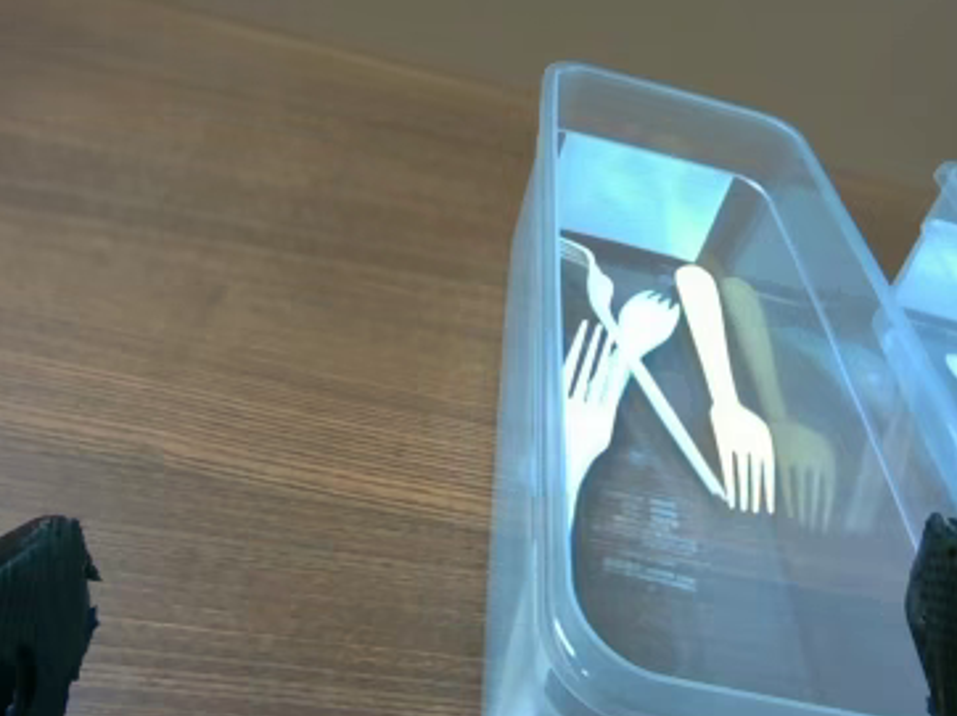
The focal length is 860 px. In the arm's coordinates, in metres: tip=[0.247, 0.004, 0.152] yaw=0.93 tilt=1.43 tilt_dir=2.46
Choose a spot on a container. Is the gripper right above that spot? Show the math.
Container: pixel (693, 611)
Spot straight below the gripper: below the image
Error right in the image ≈ 0.112 m
Error up in the image ≈ 0.116 m
Image right, in the arm's axes = (cos(yaw), sin(yaw)) = (cos(0.93), sin(0.93)) = (0.598, 0.802)
Image up, in the arm's axes = (-sin(yaw), cos(yaw)) = (-0.802, 0.598)
Move = error right × image right + error up × image up = 0.112 × (0.598, 0.802) + 0.116 × (-0.802, 0.598) = (-0.026, 0.159) m
New position = tip + move = (0.247, 0.004) + (-0.026, 0.159) = (0.221, 0.163) m
Length of the move = √((-0.026)² + 0.159²) = 0.161 m
Lined up (within 0.02 m)? 0.161 ≥ 0.02, so no
